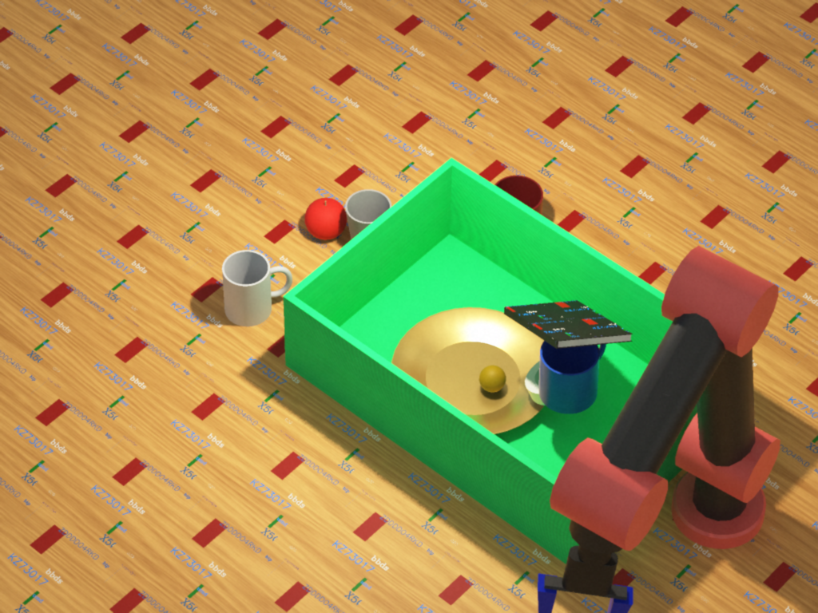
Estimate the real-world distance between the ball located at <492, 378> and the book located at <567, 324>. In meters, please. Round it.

~0.2 m

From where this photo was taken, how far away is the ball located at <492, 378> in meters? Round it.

~4.1 m

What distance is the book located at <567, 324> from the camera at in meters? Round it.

~4.0 m

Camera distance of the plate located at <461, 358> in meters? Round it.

~4.2 m

